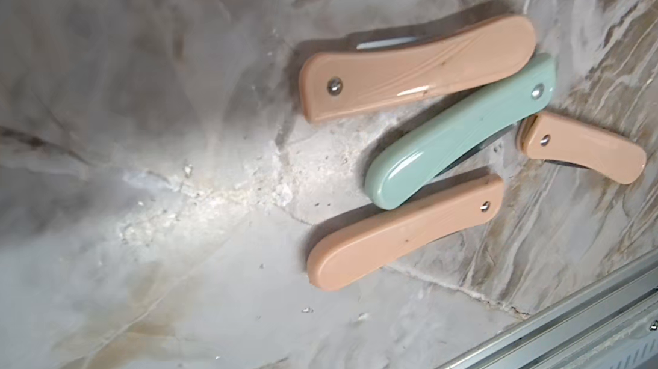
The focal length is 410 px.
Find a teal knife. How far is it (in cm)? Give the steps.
Position in the image: (512, 98)
Edges: (367, 193), (556, 66)
Span in the image = sqrt((556 - 367)^2 + (193 - 66)^2) = 228 px
Real span: about 9.8 cm
Distance = focal length * real span / span in the image = 410 * 9.8 / 228 = 17.6 cm
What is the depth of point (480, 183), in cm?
18.7
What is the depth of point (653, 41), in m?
0.209
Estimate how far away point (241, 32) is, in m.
0.127
